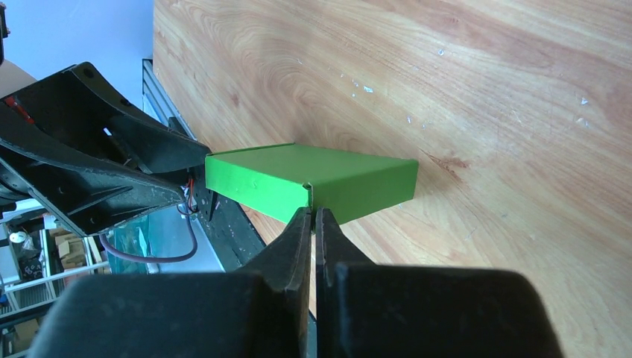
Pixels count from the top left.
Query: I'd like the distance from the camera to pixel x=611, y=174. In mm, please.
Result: 124 mm.
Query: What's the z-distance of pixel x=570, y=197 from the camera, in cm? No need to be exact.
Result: 13 cm.
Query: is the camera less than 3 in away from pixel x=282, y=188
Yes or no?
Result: No.
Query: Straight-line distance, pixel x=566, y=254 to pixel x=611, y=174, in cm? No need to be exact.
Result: 4 cm.
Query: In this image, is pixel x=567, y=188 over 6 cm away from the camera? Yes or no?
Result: Yes.
